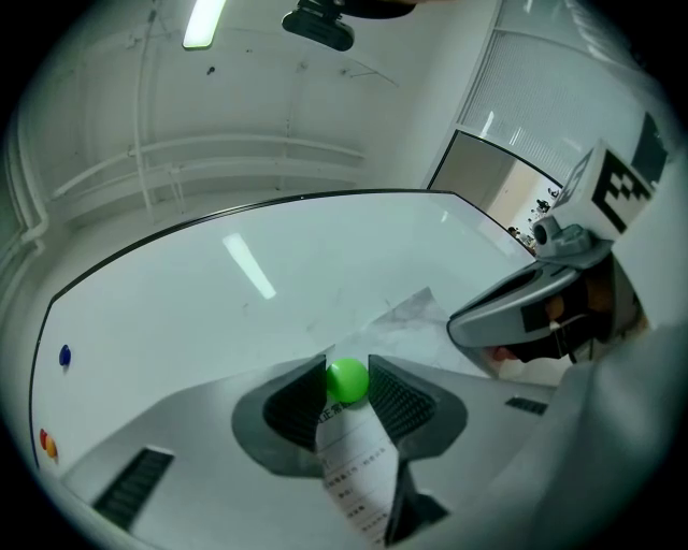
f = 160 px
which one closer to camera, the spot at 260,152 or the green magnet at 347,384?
The green magnet at 347,384, I think.
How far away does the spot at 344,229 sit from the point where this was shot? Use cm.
That's 21.8 cm.
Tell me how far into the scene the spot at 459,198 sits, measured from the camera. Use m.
Approximately 0.457 m.
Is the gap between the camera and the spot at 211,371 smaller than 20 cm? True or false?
true
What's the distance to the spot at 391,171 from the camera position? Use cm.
Somewhere near 163.6 cm.
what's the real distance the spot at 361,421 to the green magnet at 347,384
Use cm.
I get 3.1 cm.
